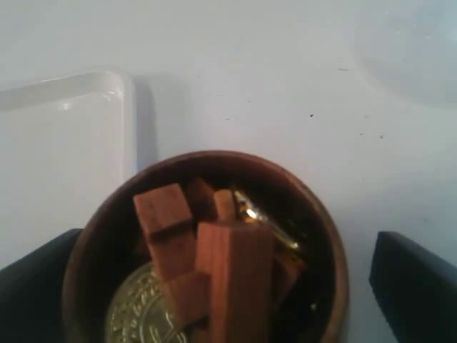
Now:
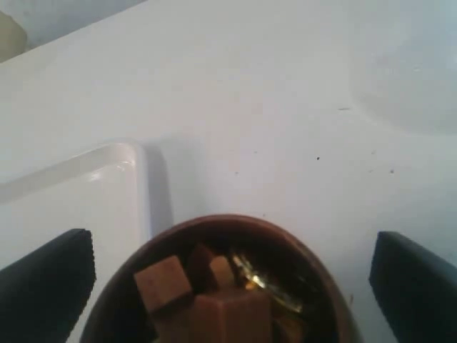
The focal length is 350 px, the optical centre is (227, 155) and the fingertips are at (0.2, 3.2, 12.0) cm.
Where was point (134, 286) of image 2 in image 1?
[131, 209]
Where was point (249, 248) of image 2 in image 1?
[248, 186]
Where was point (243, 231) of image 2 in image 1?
[245, 170]
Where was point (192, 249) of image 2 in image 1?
[189, 182]
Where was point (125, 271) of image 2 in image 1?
[121, 194]
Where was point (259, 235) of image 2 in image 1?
[261, 175]
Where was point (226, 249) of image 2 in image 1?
[226, 185]
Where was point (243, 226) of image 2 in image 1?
[246, 164]
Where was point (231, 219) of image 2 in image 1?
[235, 156]
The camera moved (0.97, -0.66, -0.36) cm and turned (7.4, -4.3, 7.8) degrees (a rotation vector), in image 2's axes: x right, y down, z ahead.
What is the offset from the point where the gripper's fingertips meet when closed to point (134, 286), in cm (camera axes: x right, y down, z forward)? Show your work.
Match in image 1: (131, 209)
Lens distortion: small
Without the rotation = (131, 209) rotated by (-7.4, 4.3, -7.8) degrees = (168, 266)
Parallax in x = 168 − 134 = 34 px
Pixels from centre = 168 − 227 = -59 px
Depth = (focal length × move right − pixels from centre × move ahead) ÷ parallax = (350 × 0.97 − (-59) × (-0.36)) ÷ 34 = (339.5 − 21.24) ÷ 34 = 318.26 ÷ 34 = 9.4 cm
Right of the camera = (x − centre x) × depth ÷ focal length = (134 − 227) × 9.4 ÷ 350 = -2.5 cm
Down from the camera = (y − centre y) × depth ÷ focal length = (286 − 155) × 9.4 ÷ 350 = 3.5 cm
From the fingertips = (right, down, depth) − fingertips = (-2.5, 3.5, 9.4) − (0.2, 3.2, 12.0) = (-2.7, 0.3, -2.6) cm
Between the fingers? maybe
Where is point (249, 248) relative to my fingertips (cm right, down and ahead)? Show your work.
Match in image 1: (248, 186)
Lens distortion: small
Without the rotation = (248, 186) rotated by (-7.4, 4.3, -7.8) degrees = (282, 228)
Parallax in x = 282 − 249 = 33 px
Pixels from centre = 282 − 227 = 55 px
Depth = (focal length × move right − pixels from centre × move ahead) ÷ parallax = (350 × 0.97 − 55 × (-0.36)) ÷ 33 = (339.5 − (-19.8)) ÷ 33 = 359.3 ÷ 33 = 10.9 cm
Right of the camera = (x − centre x) × depth ÷ focal length = (249 − 227) × 10.9 ÷ 350 = 0.7 cm
Down from the camera = (y − centre y) × depth ÷ focal length = (248 − 155) × 10.9 ÷ 350 = 2.9 cm
From the fingertips = (right, down, depth) − fingertips = (0.7, 2.9, 10.9) − (0.2, 3.2, 12.0) = (0.5, -0.3, -1.1) cm
Between the fingers? yes
